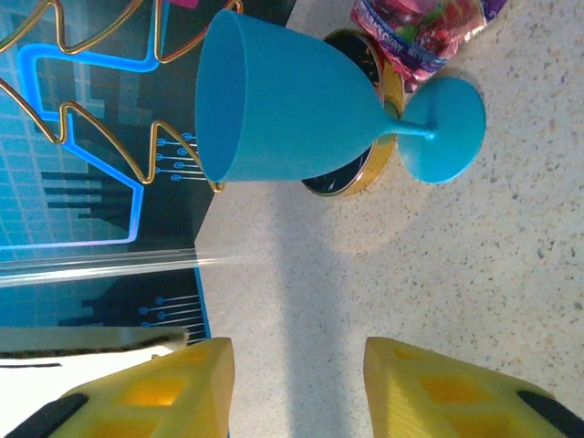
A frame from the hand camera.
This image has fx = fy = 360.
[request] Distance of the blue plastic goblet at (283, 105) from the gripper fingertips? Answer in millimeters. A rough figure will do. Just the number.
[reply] 105
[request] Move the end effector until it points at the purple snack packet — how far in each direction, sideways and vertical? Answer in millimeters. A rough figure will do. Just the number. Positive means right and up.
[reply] (+86, +82)
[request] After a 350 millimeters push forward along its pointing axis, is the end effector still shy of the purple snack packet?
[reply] No.
